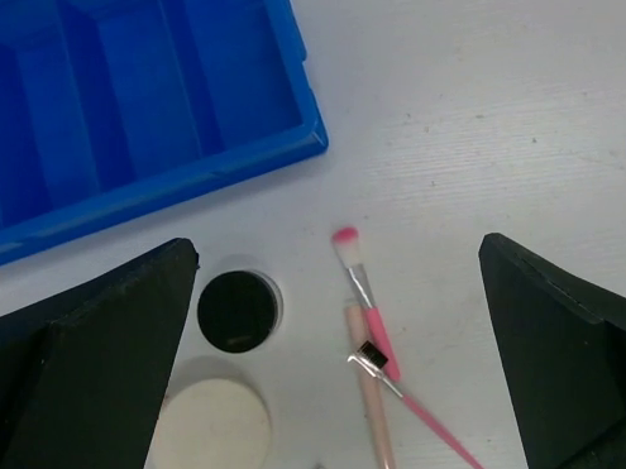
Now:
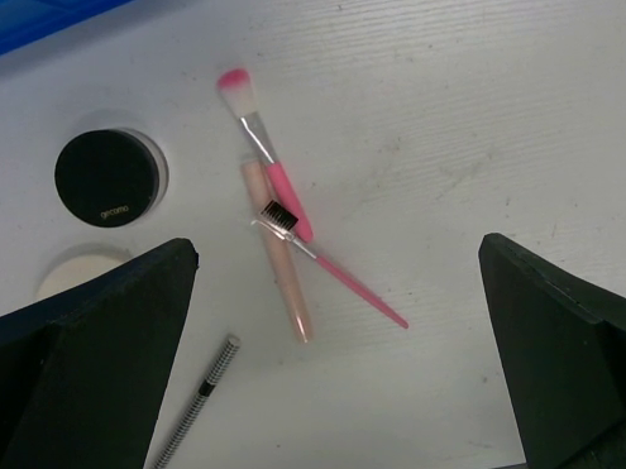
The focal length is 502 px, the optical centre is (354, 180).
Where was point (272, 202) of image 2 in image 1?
[367, 343]
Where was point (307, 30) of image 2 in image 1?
[406, 200]
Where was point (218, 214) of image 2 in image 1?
[320, 349]
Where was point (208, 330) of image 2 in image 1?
[300, 458]
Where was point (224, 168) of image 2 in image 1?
[329, 309]
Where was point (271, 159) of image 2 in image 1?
[370, 304]
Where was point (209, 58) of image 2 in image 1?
[325, 218]
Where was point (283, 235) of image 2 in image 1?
[375, 373]
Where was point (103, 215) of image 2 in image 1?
[229, 342]
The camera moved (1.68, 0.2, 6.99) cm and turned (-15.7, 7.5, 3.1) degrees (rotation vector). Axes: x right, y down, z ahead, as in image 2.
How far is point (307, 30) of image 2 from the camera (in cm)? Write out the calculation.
In image 1: (406, 200)
Lens distortion: small
With the camera's turn undone = (406, 200) rotated by (15.7, -7.5, -3.1) degrees = (337, 59)
Parallax in x = 337 − 307 = 30 px
Pixels from centre = 337 − 354 = -17 px
Depth = (focal length × move right − pixels from centre × move ahead) / parallax = (502 × 1.68 − (-17) × 6.99) / 30 = (843.36 − (-118.83)) / 30 = 962.19 / 30 = 32.1 cm
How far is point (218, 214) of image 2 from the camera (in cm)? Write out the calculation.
In image 1: (320, 349)
Lens distortion: small
With the camera's turn undone = (320, 349) rotated by (15.7, -7.5, -3.1) degrees = (261, 210)
Parallax in x = 261 − 218 = 43 px
Pixels from centre = 261 − 354 = -93 px
Depth = (focal length × move right − pixels from centre × move ahead) / parallax = (502 × 1.68 − (-93) × 6.99) / 43 = (843.36 − (-650.07)) / 43 = 1493.43 / 43 = 34.7 cm
